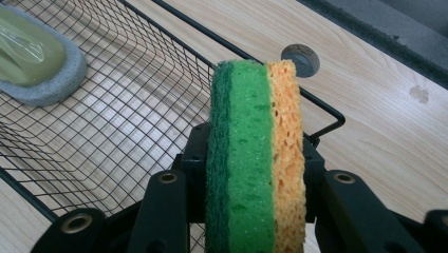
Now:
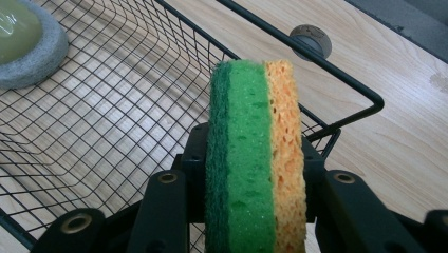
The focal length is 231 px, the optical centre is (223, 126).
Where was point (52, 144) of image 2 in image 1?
[74, 154]
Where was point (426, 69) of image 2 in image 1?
[406, 82]
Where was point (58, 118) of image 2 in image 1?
[79, 131]
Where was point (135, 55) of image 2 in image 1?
[145, 74]
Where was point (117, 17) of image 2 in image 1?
[129, 41]
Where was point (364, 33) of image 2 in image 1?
[349, 50]
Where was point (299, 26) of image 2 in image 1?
[290, 45]
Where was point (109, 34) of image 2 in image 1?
[122, 56]
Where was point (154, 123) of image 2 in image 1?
[162, 135]
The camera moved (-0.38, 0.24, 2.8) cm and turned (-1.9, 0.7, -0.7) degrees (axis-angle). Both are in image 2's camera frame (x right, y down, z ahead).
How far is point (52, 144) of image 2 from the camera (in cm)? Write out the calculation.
In image 1: (74, 154)
Lens distortion: small
With the camera's turn undone = (74, 154) rotated by (1.9, -0.7, 0.7) degrees = (70, 145)
Shift in x = 70 - 52 = 18 px
Pixels from centre = 70 - 223 = -153 px
Depth = (focal length * move right - pixels from centre * move ahead) / shift = (231 * (-0.38) - (-153) * 2.8) / 18 = (-87.78 - (-428.4)) / 18 = 340.62 / 18 = 18.9 cm
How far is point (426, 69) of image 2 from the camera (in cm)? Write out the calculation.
In image 1: (406, 82)
Lens distortion: small
With the camera's turn undone = (406, 82) rotated by (1.9, -0.7, 0.7) degrees = (403, 77)
Shift in x = 403 - 426 = -23 px
Pixels from centre = 403 - 223 = 180 px
Depth = (focal length * move right - pixels from centre * move ahead) / shift = (231 * (-0.38) - 180 * 2.8) / (-23) = (-87.78 - 504) / (-23) = -591.78 / (-23) = 25.7 cm
